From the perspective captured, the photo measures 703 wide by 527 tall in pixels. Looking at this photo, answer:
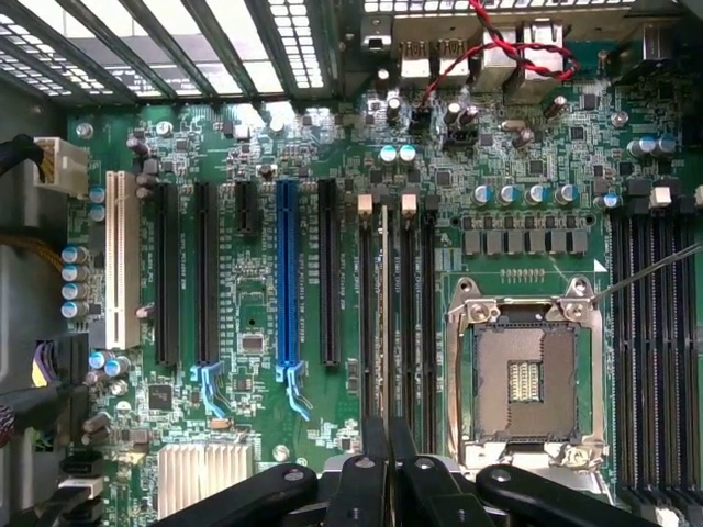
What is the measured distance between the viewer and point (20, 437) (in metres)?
0.20

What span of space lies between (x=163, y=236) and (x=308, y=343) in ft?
0.29

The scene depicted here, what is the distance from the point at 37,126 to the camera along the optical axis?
0.21 meters

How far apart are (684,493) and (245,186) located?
25.8 cm

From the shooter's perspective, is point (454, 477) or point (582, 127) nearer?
point (454, 477)

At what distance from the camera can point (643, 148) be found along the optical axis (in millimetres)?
205

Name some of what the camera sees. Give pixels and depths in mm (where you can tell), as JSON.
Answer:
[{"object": "ram", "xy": [383, 318]}, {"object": "open processor socket", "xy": [526, 379], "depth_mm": 213}]

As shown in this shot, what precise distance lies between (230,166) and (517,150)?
5.72 inches

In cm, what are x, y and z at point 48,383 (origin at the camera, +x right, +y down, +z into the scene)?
(-12.4, 4.7, 17.5)

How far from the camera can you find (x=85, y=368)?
0.22 m

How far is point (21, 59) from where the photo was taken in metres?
0.18

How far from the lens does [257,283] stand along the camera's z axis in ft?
0.72

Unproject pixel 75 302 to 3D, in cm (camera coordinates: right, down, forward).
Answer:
(-13.8, 1.7, 21.4)

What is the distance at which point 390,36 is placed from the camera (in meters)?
0.19

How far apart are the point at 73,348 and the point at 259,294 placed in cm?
9.3

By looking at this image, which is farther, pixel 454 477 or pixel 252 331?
pixel 252 331

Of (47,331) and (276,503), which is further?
(47,331)

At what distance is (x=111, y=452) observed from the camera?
0.22 metres
